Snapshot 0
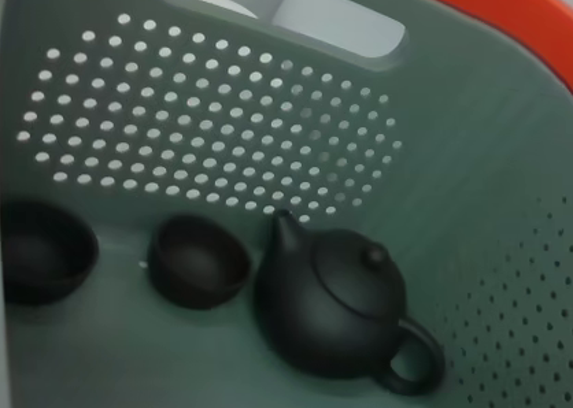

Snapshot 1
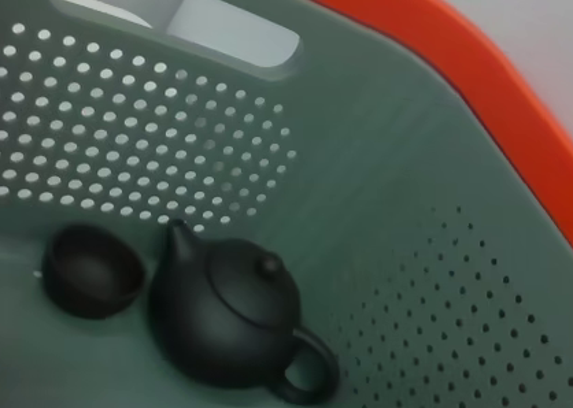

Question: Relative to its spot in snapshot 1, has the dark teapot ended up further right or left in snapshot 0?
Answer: right

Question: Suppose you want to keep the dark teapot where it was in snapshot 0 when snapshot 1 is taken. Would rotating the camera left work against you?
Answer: no

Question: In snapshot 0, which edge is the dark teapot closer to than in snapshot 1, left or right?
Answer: right

